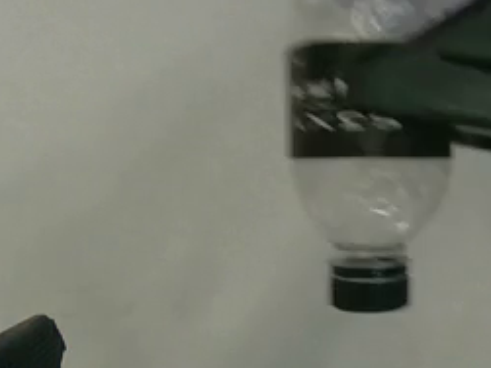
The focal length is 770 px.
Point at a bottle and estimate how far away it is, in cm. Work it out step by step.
Pixel: (370, 171)
Opposite edges: (293, 133), (426, 129)
Apparent size = sqrt((426 - 293)^2 + (133 - 129)^2) = 133 px
Real size: about 4.9 cm
Distance from the camera = focal length * real size / apparent size = 770 * 4.9 / 133 = 28.4 cm
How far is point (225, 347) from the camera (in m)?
0.469
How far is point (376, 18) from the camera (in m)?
0.278
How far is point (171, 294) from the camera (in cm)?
46.8
